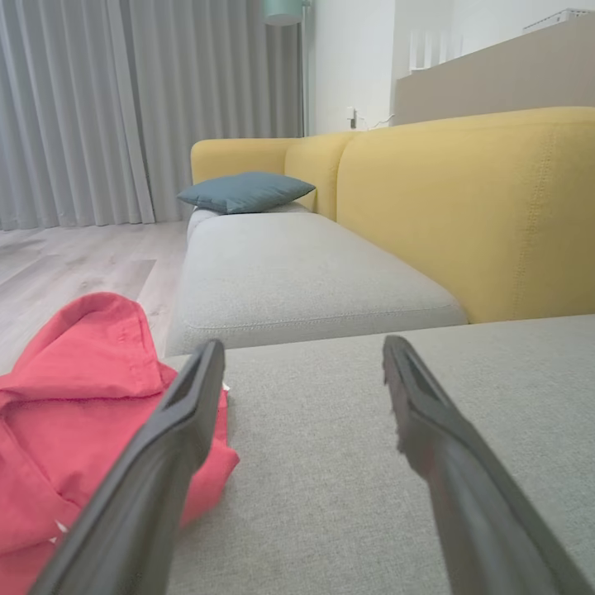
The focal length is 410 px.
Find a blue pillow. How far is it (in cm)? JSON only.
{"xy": [244, 191], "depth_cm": 176.0}
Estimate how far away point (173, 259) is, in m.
2.45
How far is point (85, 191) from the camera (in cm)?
345.7
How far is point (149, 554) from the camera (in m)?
0.06
